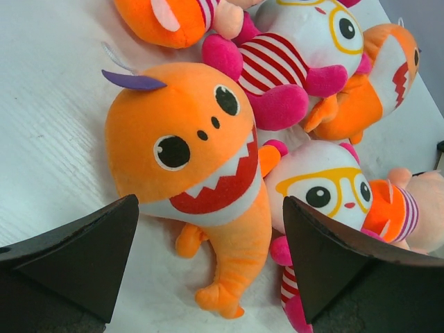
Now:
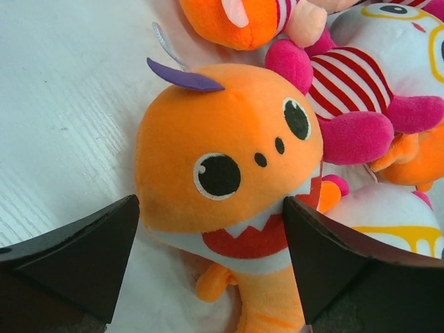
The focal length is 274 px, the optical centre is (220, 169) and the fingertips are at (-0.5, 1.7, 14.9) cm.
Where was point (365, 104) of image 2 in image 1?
[286, 78]
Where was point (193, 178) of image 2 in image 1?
[154, 157]
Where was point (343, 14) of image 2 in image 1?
[263, 3]
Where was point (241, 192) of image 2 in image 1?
[192, 162]
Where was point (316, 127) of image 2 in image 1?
[245, 104]
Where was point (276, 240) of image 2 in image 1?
[227, 195]
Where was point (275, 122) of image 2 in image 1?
[209, 105]
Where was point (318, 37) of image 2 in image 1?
[239, 30]
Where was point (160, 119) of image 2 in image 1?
[121, 116]
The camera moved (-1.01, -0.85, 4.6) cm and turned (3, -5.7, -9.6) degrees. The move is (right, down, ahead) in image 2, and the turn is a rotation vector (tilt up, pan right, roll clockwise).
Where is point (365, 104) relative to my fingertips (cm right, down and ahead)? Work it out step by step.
In image 1: (286, 78)
Lens distortion: small
Corrected for the turn = (286, 78) rotated by (-3, 5.7, 9.6) degrees = (328, 106)
Parallax in x = 328 - 365 = -37 px
Pixels from centre = 328 - 220 = 108 px
Depth = (focal length · move right - pixels from centre · move ahead) / parallax = (274 · (-1.01) - 108 · 4.6) / (-37) = (-276.74 - 496.8) / (-37) = -773.54 / (-37) = 20.9 cm
Right of the camera = (x - centre x) · depth / focal length = (365 - 220) · 20.9 / 274 = 11.1 cm
Down from the camera = (y - centre y) · depth / focal length = (104 - 169) · 20.9 / 274 = -5.0 cm
Offset = (right, down, depth) - fingertips = (11.1, -5.0, 20.9) - (-0.5, 1.7, 14.9) = (11.6, -6.7, 6.0) cm
Between the fingers? no
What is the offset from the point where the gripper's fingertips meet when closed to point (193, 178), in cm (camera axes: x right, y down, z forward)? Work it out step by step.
In image 1: (154, 157)
Lens distortion: small
Corrected for the turn = (154, 157) rotated by (-3, 5.7, 9.6) degrees = (184, 163)
Parallax in y = 163 - 178 = -15 px
Pixels from centre = 163 - 169 = -6 px
Depth = (focal length · move down - pixels from centre · move ahead) / parallax = (274 · (-0.85) - (-6) · 4.6) / (-15) = (-232.9 - (-27.6)) / (-15) = -205.3 / (-15) = 13.7 cm
Right of the camera = (x - centre x) · depth / focal length = (193 - 220) · 13.7 / 274 = -1.3 cm
Down from the camera = (y - centre y) · depth / focal length = (178 - 169) · 13.7 / 274 = 0.5 cm
Offset = (right, down, depth) - fingertips = (-1.3, 0.5, 13.7) - (-0.5, 1.7, 14.9) = (-0.8, -1.2, -1.2) cm
Between the fingers? maybe
